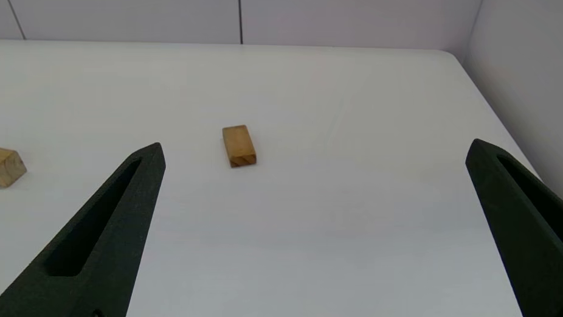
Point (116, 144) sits 45cm from the camera.
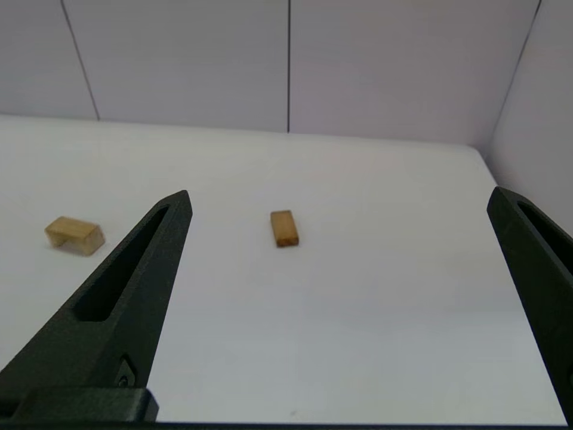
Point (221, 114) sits 75cm from the camera.
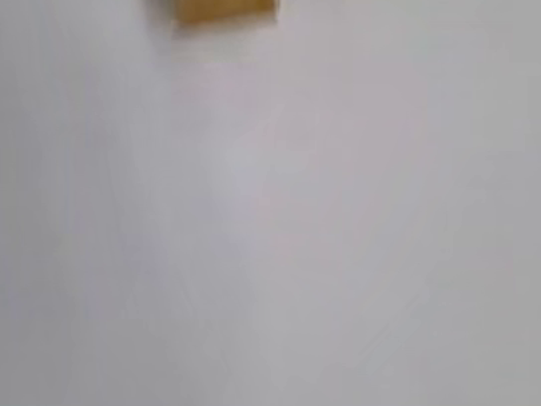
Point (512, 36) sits 35cm from the camera.
